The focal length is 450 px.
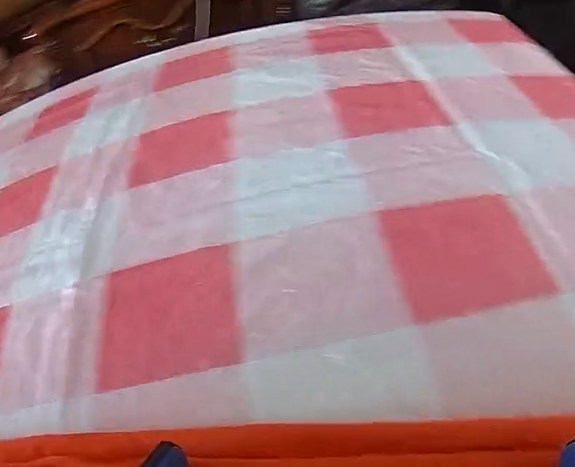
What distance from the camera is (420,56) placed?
284 millimetres

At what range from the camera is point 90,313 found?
17.4cm

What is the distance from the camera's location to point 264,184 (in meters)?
0.207

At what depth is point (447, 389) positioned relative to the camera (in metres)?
0.125

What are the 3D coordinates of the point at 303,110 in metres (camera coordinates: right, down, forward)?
(0.007, -0.070, 0.249)

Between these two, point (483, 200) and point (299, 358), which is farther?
point (483, 200)

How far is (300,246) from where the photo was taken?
0.580ft

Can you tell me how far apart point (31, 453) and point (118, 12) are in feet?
3.000

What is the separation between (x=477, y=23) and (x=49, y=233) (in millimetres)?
346

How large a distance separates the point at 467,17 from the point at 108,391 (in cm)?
37.4

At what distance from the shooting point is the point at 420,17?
0.342 metres

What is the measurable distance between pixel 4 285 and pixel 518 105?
0.294 metres

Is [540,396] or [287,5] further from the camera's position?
[287,5]

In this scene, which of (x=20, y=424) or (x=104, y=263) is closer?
(x=20, y=424)

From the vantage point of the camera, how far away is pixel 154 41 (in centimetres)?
86.7

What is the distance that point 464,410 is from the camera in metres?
0.119

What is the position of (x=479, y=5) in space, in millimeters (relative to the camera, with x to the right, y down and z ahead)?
(231, -316, 510)

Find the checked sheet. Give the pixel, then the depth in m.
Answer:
[299, 245], 0.177 m
